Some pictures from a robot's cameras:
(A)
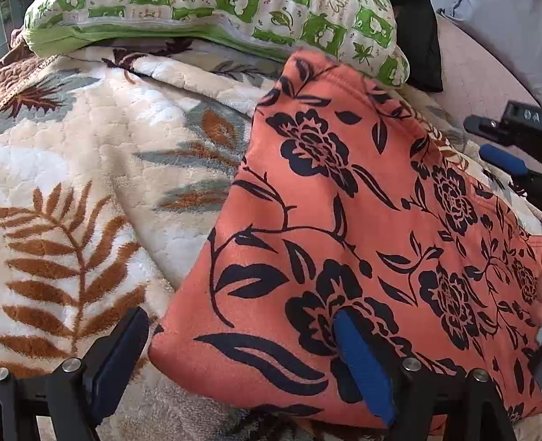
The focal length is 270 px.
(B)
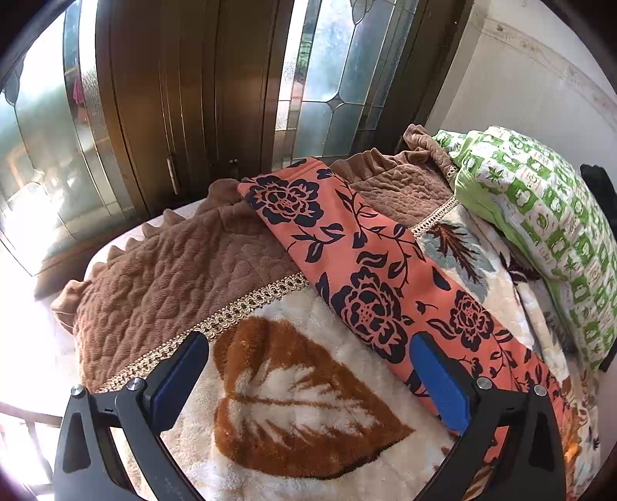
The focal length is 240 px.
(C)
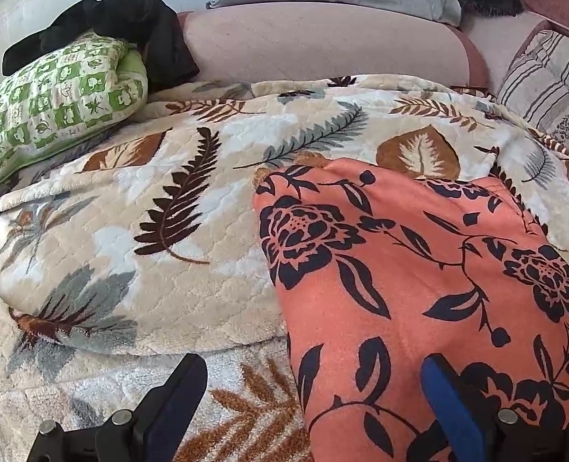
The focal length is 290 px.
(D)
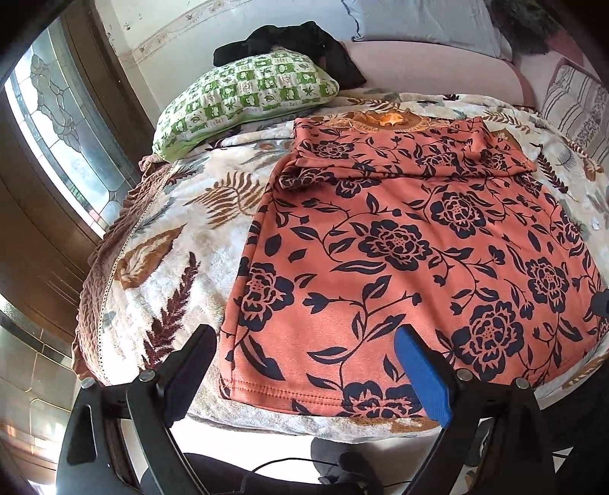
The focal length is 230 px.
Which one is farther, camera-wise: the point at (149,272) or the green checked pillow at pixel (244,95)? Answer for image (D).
green checked pillow at pixel (244,95)
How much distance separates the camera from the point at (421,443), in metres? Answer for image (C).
0.077
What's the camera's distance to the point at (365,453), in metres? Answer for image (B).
0.127
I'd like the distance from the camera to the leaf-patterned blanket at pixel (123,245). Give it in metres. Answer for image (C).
0.232
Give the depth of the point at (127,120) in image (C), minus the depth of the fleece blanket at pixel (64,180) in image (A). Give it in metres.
0.292
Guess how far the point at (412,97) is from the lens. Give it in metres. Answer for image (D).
0.496
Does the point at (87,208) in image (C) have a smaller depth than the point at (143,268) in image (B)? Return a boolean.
false
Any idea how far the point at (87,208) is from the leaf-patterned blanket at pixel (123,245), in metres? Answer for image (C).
0.101
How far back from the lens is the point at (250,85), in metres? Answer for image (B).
0.411
